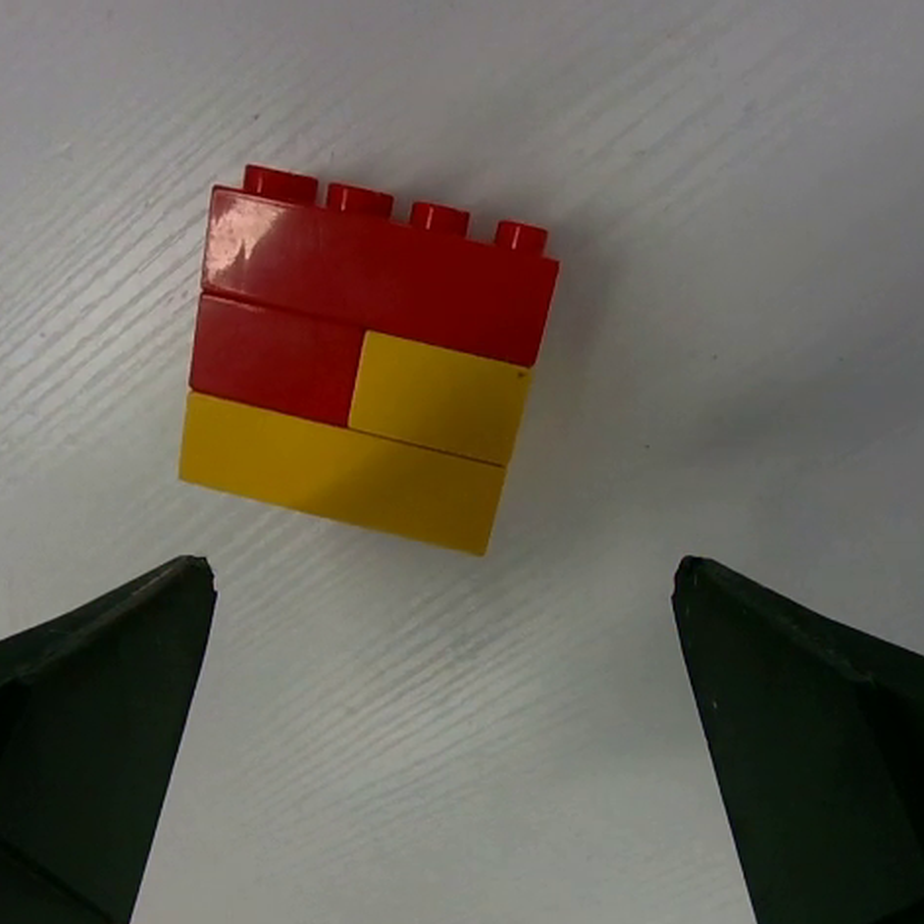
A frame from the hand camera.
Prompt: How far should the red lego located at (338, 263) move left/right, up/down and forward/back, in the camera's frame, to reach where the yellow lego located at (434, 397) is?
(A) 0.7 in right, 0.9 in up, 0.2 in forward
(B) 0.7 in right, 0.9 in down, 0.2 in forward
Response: B

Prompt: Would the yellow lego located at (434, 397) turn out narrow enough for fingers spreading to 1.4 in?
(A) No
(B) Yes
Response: B

